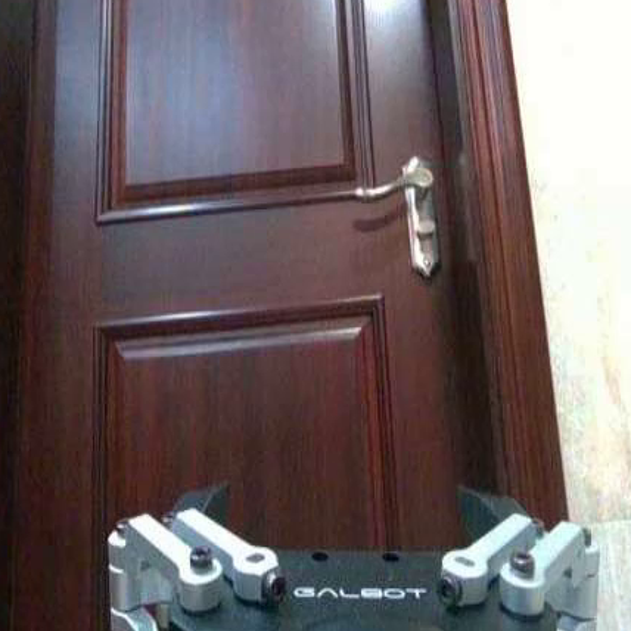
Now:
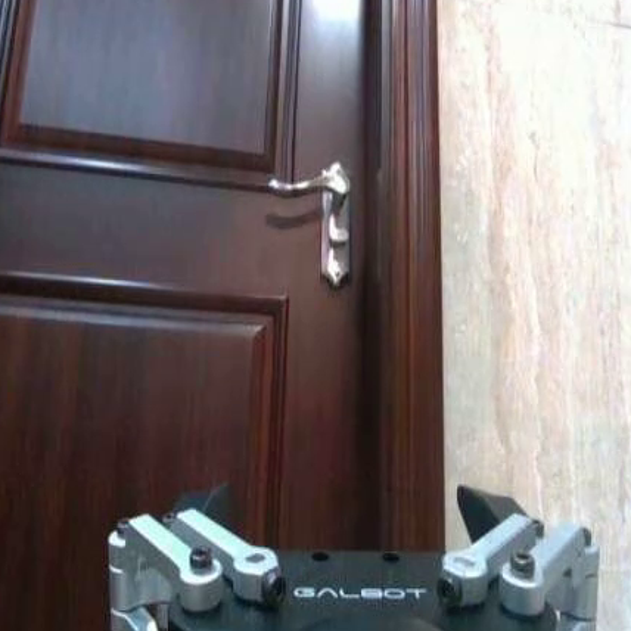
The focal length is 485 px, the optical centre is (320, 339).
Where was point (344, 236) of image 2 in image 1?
[431, 227]
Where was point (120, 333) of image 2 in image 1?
[234, 357]
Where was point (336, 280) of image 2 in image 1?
[428, 271]
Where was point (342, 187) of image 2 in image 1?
[424, 181]
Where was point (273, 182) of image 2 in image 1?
[356, 189]
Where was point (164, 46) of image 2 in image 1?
[241, 83]
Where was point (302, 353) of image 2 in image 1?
[402, 346]
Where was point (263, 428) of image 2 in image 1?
[372, 423]
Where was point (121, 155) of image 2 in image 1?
[216, 194]
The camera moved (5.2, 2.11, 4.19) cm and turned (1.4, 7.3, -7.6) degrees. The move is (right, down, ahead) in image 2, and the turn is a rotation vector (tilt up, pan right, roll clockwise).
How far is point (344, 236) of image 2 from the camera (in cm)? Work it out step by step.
Match in image 1: (431, 227)
Lens distortion: small, but non-square pixels can throw off triangulation
Estimated depth ≈ 73.0 cm
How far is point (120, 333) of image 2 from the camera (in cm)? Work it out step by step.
Match in image 1: (234, 357)
Lens distortion: small
Corrected for the turn = (234, 357) rotated by (-1.4, -7.3, 7.6) degrees = (166, 354)
Disparity in x = 166 - 120 = 46 px
Pixels from centre = 166 - 320 = -154 px
Depth = (focal length · move right - pixels from centre · move ahead) / disparity = (485 · 5.2 - (-154) · 4.19) / 46 = (2522 - (-645.26)) / 46 = 3167.26 / 46 = 68.9 cm
